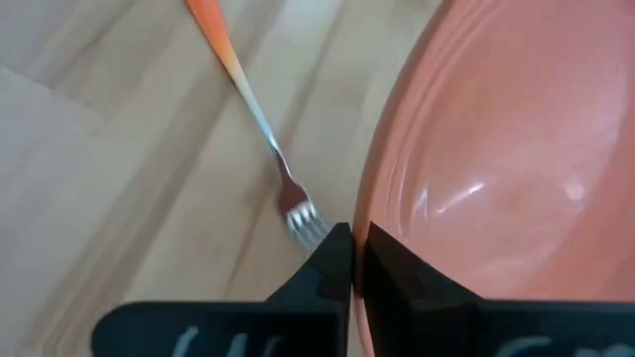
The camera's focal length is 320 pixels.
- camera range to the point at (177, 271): 16 cm
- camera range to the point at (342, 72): 27 cm
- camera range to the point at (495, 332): 3 cm
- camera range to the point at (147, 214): 16 cm
